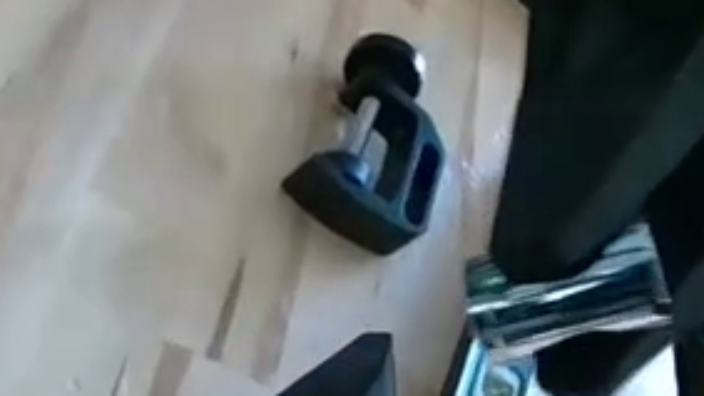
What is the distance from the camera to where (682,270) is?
0.116m

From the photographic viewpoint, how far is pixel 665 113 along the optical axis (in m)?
0.110

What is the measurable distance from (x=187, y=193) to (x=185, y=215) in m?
0.011

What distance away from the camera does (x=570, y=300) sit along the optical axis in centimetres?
10.7

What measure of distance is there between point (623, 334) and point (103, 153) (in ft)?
0.785

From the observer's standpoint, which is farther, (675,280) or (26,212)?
(26,212)

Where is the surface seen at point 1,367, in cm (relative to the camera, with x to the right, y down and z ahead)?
(-10.0, 4.9, 24.7)

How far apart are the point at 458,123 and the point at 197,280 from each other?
0.216m

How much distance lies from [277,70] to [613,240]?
0.992 feet

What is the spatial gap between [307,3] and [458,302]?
0.582ft

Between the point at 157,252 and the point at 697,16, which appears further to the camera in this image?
the point at 157,252

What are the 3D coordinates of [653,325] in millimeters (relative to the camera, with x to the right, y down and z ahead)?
(42, 18, 108)

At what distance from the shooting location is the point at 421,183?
0.377m

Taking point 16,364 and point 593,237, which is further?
point 16,364

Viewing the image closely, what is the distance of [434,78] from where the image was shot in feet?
1.564

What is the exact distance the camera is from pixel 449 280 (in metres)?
0.391

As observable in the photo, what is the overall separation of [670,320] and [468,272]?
3.0 centimetres

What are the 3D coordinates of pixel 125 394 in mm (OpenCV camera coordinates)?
(-70, 62, 264)

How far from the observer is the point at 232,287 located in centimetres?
31.1

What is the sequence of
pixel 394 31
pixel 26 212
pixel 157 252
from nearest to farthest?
pixel 26 212
pixel 157 252
pixel 394 31

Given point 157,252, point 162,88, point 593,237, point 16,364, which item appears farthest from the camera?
point 162,88

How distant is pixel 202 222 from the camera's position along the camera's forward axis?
32.0cm

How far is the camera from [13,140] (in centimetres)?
29.0
